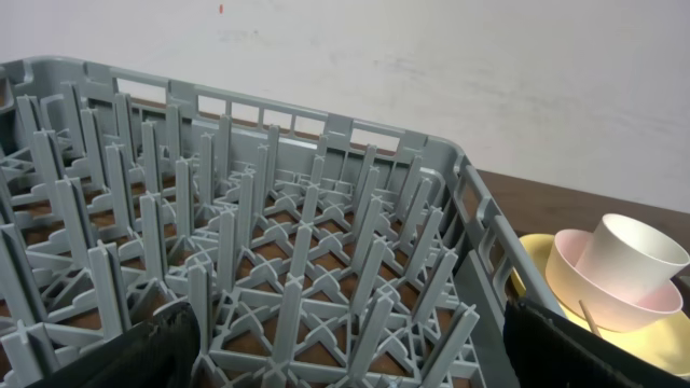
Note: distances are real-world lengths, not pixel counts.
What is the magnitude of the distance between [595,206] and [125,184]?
706 mm

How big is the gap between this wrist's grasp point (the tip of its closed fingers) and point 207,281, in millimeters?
135

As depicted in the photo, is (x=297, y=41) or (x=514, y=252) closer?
(x=514, y=252)

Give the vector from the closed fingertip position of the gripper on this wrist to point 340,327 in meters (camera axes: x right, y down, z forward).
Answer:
(-0.005, 0.070, 0.178)

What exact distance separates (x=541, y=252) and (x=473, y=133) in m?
0.260

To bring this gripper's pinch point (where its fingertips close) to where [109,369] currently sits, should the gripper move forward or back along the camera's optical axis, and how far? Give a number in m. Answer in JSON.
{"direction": "back", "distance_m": 0.035}

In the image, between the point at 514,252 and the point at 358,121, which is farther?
the point at 358,121

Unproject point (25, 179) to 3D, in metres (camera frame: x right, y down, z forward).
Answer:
(-0.311, -0.015, 0.334)

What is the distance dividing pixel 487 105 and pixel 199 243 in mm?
497

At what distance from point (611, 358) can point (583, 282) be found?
1.077ft

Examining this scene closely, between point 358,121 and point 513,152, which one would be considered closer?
point 358,121

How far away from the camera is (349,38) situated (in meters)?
0.540

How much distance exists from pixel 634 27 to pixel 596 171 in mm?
245

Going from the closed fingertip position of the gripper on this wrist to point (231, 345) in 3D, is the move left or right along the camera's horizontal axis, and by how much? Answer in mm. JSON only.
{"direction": "left", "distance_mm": 82}

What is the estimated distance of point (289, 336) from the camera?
22.5 centimetres

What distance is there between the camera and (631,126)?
1.969 ft

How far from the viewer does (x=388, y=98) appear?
0.584 m

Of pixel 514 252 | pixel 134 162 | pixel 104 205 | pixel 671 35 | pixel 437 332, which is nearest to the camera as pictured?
pixel 514 252

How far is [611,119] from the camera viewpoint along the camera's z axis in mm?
594

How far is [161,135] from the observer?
17.07 inches

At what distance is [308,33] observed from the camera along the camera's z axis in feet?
1.764

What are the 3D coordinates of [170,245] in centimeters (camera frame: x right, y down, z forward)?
(-15.6, 4.4, 30.7)

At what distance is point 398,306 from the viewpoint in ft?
0.981

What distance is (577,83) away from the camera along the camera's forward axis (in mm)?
565

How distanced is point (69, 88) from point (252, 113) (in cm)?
25.8

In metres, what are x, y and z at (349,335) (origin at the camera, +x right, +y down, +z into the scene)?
(0.002, 0.107, 0.265)

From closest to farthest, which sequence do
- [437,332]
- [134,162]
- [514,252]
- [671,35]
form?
1. [514,252]
2. [437,332]
3. [134,162]
4. [671,35]
